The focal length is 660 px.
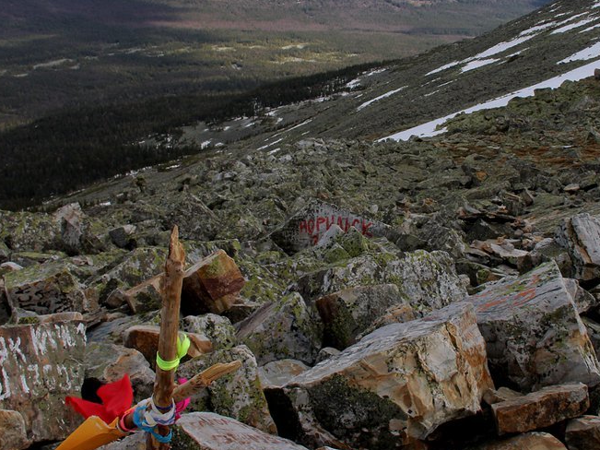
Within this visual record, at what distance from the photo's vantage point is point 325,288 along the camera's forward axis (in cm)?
801

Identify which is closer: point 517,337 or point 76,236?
point 517,337

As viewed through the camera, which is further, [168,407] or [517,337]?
[517,337]

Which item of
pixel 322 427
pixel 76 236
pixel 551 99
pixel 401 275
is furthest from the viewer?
pixel 551 99

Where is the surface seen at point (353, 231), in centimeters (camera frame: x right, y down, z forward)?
(87, 11, 1063)

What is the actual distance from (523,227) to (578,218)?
4404mm

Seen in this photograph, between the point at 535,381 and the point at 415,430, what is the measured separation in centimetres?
139

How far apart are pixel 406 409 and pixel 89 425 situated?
231cm

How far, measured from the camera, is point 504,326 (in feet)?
20.0

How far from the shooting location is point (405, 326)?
598 centimetres

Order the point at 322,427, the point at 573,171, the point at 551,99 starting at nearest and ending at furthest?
1. the point at 322,427
2. the point at 573,171
3. the point at 551,99

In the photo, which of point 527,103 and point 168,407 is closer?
point 168,407

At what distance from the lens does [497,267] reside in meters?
10.4

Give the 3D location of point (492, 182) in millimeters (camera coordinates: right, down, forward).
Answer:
(5620, -1248, 18955)

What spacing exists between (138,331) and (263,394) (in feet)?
6.64

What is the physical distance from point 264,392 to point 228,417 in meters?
0.47

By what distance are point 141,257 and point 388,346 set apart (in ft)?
20.1

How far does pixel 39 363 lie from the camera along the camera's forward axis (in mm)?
6121

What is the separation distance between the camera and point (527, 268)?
31.8 ft

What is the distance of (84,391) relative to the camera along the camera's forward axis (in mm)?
6396

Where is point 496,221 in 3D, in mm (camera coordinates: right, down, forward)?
(4272, -70, 14172)

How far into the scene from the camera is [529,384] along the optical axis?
231 inches

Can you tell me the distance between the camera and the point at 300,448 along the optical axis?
5.13 meters
